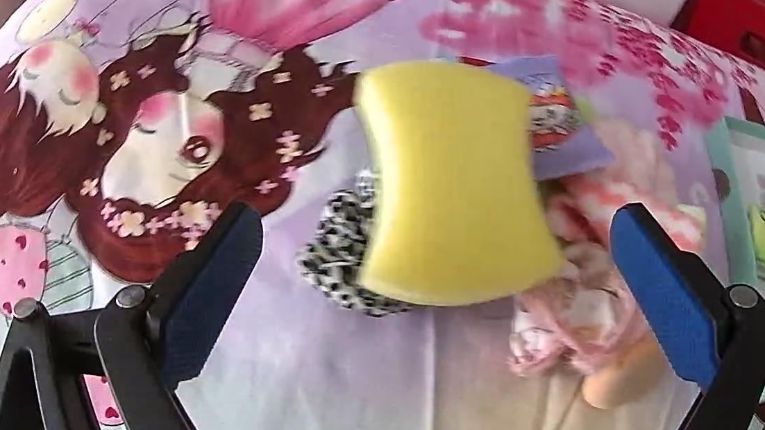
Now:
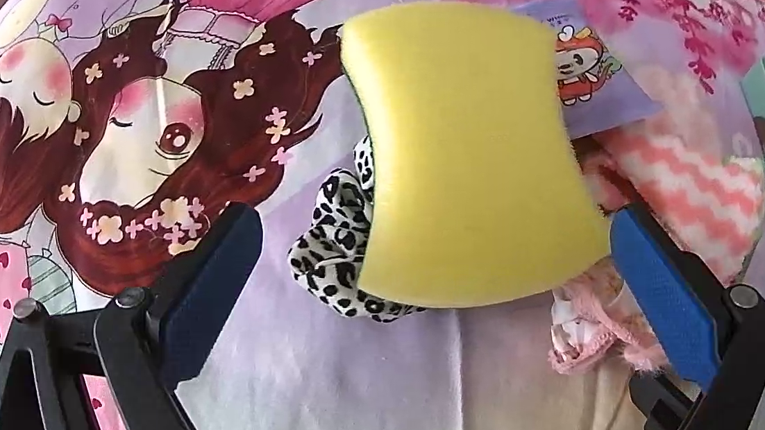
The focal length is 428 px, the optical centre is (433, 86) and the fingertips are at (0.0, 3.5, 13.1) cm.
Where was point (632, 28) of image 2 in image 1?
[608, 83]
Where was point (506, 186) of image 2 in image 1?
[484, 216]
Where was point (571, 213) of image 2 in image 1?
[533, 241]
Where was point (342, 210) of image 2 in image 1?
[346, 224]
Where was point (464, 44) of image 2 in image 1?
[457, 99]
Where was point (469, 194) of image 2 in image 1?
[455, 219]
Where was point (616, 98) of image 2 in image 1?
[579, 149]
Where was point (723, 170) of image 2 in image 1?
[668, 215]
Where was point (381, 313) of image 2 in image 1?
[375, 308]
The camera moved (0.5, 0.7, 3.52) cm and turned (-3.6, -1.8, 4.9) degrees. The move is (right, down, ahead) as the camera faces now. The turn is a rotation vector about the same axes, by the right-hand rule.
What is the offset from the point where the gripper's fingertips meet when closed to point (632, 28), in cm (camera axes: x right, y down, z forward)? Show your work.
In image 1: (608, 83)
Lens distortion: too large to triangulate
Depth ≈ 28.7 cm
Right of the camera ≈ 14.6 cm
Down from the camera ≈ -4.3 cm
Offset = (right, down, depth) - fingertips = (14.6, -4.3, 28.7) - (0.0, 3.5, 13.1) = (14.6, -7.8, 15.6) cm
Between the fingers? no
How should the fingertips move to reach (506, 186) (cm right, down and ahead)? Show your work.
In image 1: (484, 216)
Lens distortion: small
Corrected for the turn = (484, 216) rotated by (3.6, 1.8, -4.9) degrees = (506, 182)
Shift in y = 182 - 186 = -4 px, too small to triangulate
Depth ≈ 11.5 cm
Right of the camera = (x - centre x) × depth / focal length = (506 - 433) × 11.5 / 428 = 2.0 cm
Down from the camera = (y - centre y) × depth / focal length = (186 - 86) × 11.5 / 428 = 2.7 cm
Offset = (right, down, depth) - fingertips = (2.0, 2.7, 11.5) - (0.0, 3.5, 13.1) = (2.0, -0.8, -1.6) cm
Between the fingers? maybe
